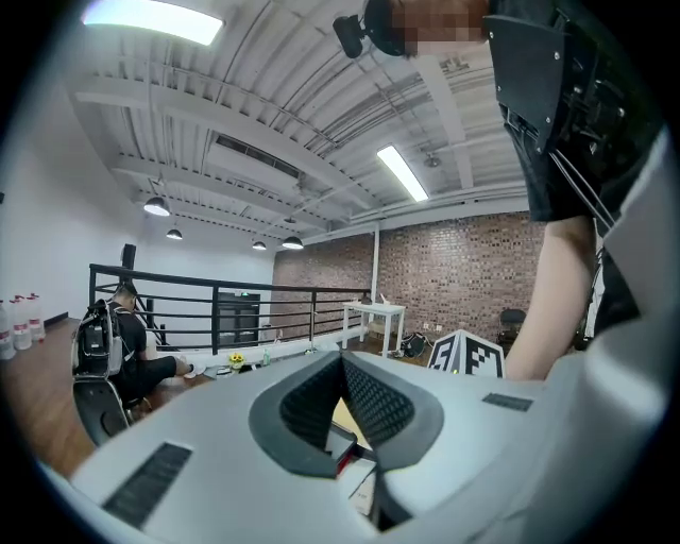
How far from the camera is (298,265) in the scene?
271.91 inches

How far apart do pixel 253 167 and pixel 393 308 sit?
3.958 metres

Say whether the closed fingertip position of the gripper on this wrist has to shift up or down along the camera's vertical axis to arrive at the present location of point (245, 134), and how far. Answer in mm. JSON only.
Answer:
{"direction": "up", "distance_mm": 2149}

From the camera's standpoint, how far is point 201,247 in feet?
15.516

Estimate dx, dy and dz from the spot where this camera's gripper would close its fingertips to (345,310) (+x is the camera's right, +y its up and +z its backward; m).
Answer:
(0.049, -0.866, -3.424)

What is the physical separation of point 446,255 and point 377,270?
6.573 ft

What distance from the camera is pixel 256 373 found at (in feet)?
0.225

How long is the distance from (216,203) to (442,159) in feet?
20.570

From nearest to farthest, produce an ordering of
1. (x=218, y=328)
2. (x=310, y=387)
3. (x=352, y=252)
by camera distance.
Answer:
(x=310, y=387) < (x=218, y=328) < (x=352, y=252)

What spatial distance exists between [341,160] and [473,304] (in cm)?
447.9

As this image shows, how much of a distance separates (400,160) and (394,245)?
9.090 feet

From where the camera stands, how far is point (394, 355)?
3274 millimetres

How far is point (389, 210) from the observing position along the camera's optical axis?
4.242 m

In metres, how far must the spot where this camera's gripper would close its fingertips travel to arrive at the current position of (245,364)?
2.444

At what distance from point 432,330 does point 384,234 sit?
3.097m

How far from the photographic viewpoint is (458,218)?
351.9 cm

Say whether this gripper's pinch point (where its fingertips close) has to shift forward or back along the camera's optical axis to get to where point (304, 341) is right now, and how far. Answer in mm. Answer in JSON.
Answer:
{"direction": "forward", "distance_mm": 2700}

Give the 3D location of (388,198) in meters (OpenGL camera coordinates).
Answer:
(1.277, 2.040, -4.260)

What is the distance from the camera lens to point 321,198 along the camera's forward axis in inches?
148.21

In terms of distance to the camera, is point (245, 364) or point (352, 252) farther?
point (352, 252)

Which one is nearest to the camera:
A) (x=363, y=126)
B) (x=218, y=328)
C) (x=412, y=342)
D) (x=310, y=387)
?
(x=310, y=387)

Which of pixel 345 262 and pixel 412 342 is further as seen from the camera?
pixel 345 262

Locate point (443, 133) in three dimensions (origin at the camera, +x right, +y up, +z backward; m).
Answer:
(1.720, 2.350, -1.994)

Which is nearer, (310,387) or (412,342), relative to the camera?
(310,387)

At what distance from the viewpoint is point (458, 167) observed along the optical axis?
2268mm

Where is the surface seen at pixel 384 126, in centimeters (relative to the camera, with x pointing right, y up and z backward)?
(68.4, 240.7, -213.6)

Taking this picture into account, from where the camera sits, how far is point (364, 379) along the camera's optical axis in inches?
2.93
